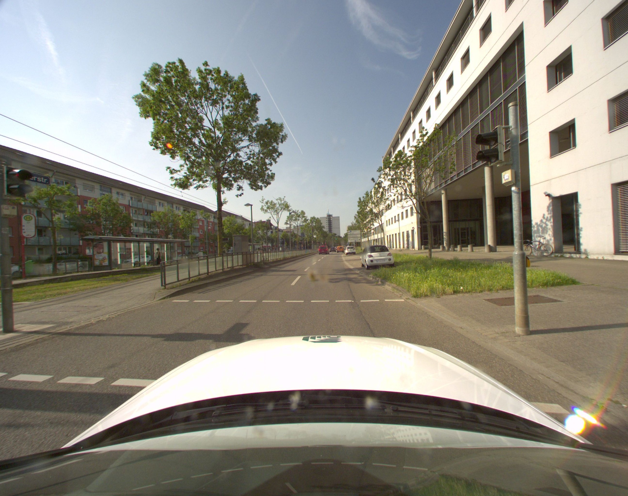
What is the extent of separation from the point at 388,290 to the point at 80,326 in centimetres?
788

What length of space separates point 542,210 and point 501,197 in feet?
83.2

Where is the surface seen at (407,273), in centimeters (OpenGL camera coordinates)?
(321, -97, -849)

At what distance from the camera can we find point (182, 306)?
259 inches

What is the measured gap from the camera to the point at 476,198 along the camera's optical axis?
34.2 m

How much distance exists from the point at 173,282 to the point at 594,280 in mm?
13242

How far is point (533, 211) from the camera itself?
1375 centimetres

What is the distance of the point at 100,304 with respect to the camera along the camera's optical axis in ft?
22.9

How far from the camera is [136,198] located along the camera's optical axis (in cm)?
4991

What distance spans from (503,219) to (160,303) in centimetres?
4170

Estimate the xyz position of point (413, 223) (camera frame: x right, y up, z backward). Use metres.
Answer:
(14.44, 3.47, -35.50)

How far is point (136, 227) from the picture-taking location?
48090mm

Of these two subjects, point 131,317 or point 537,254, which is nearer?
point 131,317

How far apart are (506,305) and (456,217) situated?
110 ft

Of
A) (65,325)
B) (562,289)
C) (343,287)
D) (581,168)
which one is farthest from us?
(581,168)

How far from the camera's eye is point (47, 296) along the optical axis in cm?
837

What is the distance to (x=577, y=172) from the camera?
36.5ft

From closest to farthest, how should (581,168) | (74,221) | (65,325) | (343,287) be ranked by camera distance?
(65,325)
(343,287)
(581,168)
(74,221)

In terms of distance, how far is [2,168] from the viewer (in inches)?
177

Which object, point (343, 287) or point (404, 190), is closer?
point (343, 287)

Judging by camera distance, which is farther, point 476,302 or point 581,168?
point 581,168

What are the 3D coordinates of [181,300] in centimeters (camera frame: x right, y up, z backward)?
(-421, -164, -724)

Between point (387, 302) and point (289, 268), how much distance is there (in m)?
11.7
